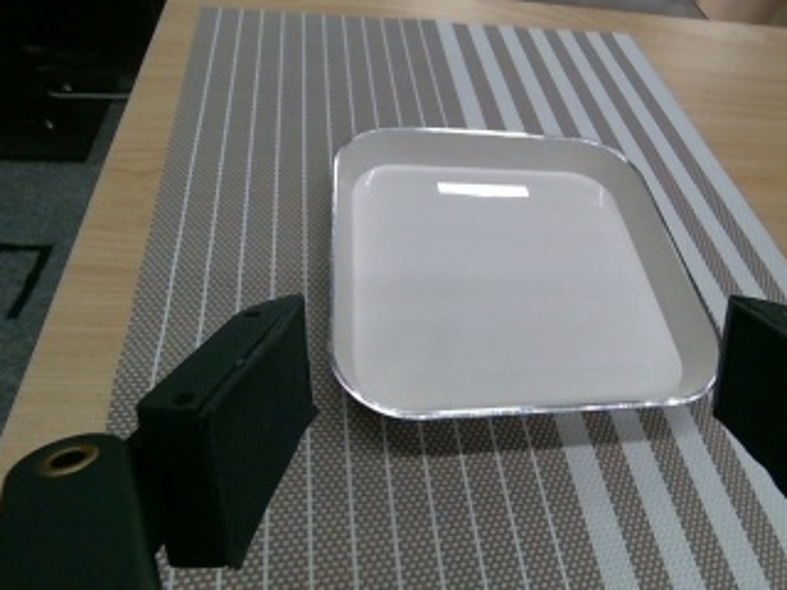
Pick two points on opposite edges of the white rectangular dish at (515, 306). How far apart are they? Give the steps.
Physical size ≈ 15.4 cm
Edges: (333, 275), (687, 275)
Size in pixels = 687 − 333 = 354 px
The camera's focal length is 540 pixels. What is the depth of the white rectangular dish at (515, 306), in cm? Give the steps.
Depth = focal length × physical size ÷ size in pixels = 540 × 15.4 ÷ 354 = 23.5 cm
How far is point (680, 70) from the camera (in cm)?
38.4
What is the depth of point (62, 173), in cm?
107.1
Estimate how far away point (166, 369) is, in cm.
18.4
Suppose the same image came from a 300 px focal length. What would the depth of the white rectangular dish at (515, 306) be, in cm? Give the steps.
Depth = focal length × physical size ÷ size in pixels = 300 × 15.4 ÷ 354 = 13.1 cm
